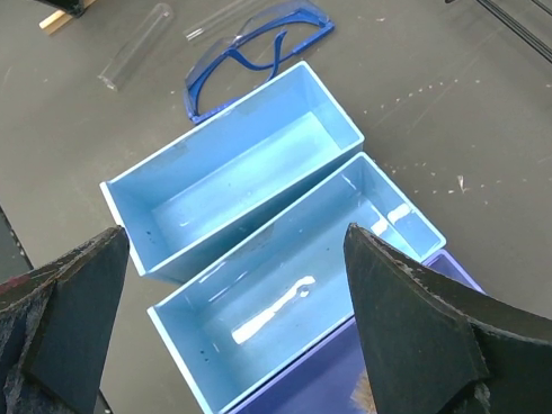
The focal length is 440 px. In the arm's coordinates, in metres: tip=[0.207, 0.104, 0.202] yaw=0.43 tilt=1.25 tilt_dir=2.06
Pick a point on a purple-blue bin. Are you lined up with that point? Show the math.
Purple-blue bin: at (305, 406)
Where the gripper would land if it went straight down: (288, 298)
Offset right in the image: about 0.009 m
Offset up in the image: about -0.072 m
Image right, in the arm's axes = (cos(yaw), sin(yaw)) = (cos(0.43), sin(0.43)) = (0.909, 0.417)
Image up, in the arm's axes = (-sin(yaw), cos(yaw)) = (-0.417, 0.909)
Move = offset right * image right + offset up * image up = 0.009 * (0.909, 0.417) + (-0.072) * (-0.417, 0.909) = (0.038, -0.062) m
Target = tip + move = (0.207, 0.104) + (0.038, -0.062) = (0.245, 0.042) m
Length of the move = sqrt(0.038^2 + (-0.062)^2) = 0.073 m
Lined up (within 0.02 m)? 0.073 >= 0.02, so no
